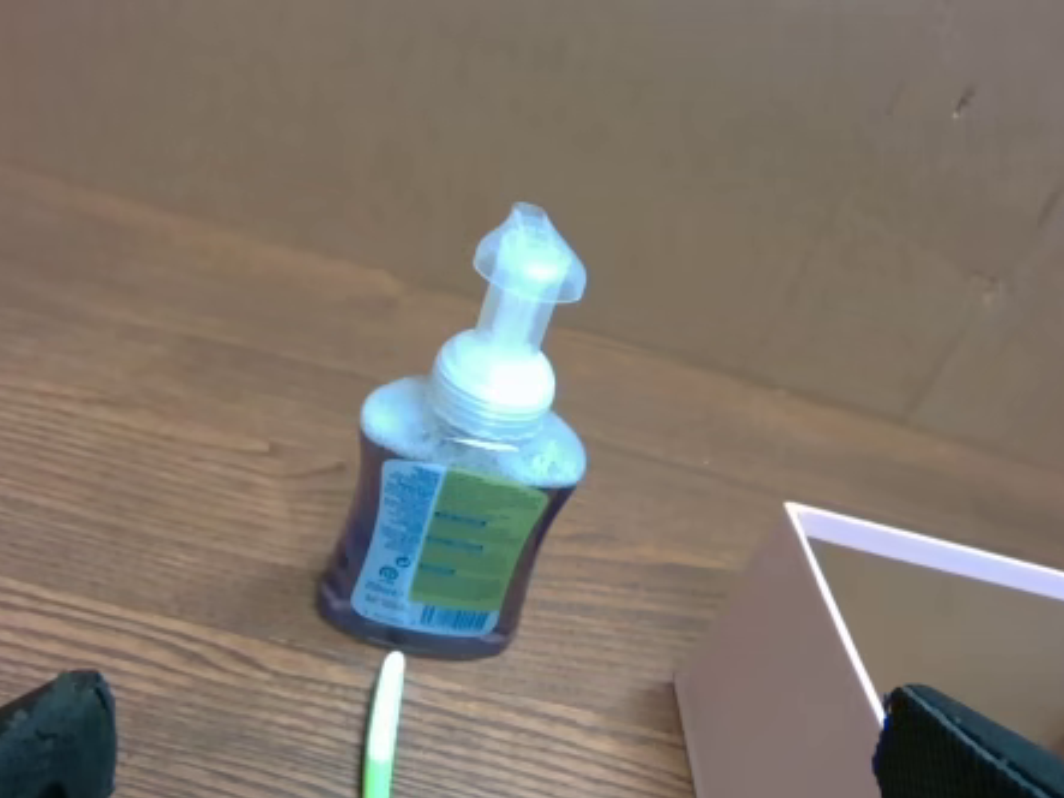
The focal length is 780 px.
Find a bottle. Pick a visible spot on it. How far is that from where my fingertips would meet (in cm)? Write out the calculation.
Where the fingertips would meet: at (495, 711), depth ≈ 9.5 cm
Bottle: at (469, 448), depth ≈ 25.6 cm
Forward = object depth - fingertip depth = 25.6 - 9.5 = 16.1 cm
Right of the fingertips ≈ -1.0 cm
Down from the fingertips ≈ -3.0 cm
Total distance = sqrt(forward^2 + right^2 + down^2) = sqrt(16.1^2 + (-1.0)^2 + (-3.0)^2) = 16.4 cm
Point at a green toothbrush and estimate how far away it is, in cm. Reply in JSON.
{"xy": [390, 681], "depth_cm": 28.4}
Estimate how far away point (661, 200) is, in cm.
56.2
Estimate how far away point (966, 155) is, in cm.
53.5
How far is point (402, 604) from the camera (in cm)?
29.3
